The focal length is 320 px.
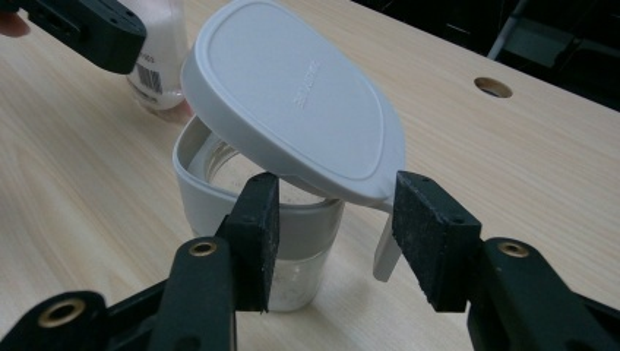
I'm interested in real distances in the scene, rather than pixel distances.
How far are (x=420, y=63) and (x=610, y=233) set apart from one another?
0.280 metres

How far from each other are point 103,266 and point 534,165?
1.228ft

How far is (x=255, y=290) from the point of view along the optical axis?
0.232ft

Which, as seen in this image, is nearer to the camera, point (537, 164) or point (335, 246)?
point (335, 246)

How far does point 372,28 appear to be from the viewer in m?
0.495

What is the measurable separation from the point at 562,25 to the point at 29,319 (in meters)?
1.725

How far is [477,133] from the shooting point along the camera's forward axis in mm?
337

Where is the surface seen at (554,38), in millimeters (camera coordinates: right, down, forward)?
(1008, -561, 1295)

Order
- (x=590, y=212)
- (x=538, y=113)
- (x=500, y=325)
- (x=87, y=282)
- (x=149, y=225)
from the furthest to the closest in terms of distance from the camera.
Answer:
1. (x=538, y=113)
2. (x=590, y=212)
3. (x=149, y=225)
4. (x=87, y=282)
5. (x=500, y=325)

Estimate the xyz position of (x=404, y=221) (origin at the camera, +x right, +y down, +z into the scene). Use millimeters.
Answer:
(28, 14, 93)

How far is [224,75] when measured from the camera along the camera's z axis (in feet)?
0.304

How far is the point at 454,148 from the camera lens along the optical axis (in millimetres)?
315

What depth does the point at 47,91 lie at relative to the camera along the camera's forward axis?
0.299m

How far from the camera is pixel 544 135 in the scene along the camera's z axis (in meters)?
0.352

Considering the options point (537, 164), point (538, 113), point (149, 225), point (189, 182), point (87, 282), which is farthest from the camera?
point (538, 113)

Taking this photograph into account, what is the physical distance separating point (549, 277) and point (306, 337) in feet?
0.492

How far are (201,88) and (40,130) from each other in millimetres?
263

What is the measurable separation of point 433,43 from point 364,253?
400 millimetres

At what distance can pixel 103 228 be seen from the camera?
0.690 feet

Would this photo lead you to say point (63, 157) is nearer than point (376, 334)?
No

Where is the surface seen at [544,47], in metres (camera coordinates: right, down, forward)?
(0.995, -0.540, 1.333)

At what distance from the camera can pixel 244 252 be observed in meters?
0.069
